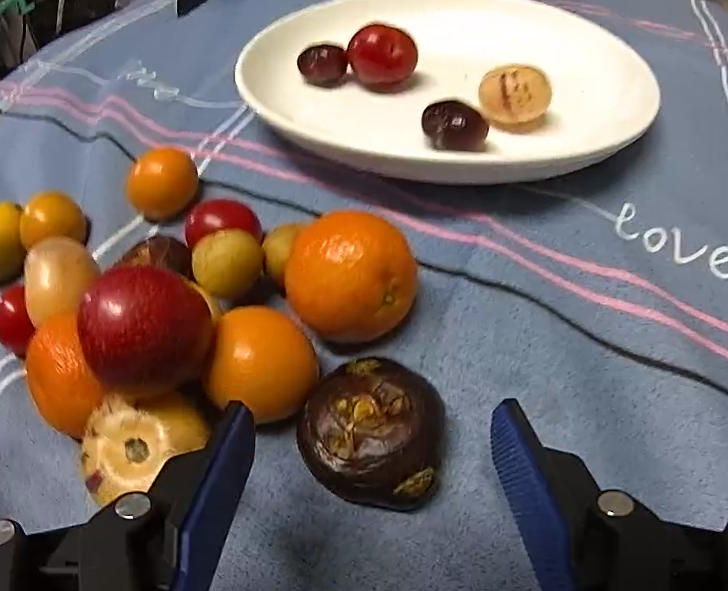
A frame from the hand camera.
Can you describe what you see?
My open gripper is over a blue-grey cloth with a pile of assorted fruit on the left, a dark round fruit between my jaws, and a white dish holding four small fruits behind.

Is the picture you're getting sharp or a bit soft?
A bit soft

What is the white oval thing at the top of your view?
It's a shallow white dish with a few small fruits on it.

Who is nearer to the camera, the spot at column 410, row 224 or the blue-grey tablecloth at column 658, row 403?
The blue-grey tablecloth at column 658, row 403.

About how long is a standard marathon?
About 42 kilometres

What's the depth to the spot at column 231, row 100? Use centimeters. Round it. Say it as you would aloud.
Twenty-nine centimetres.

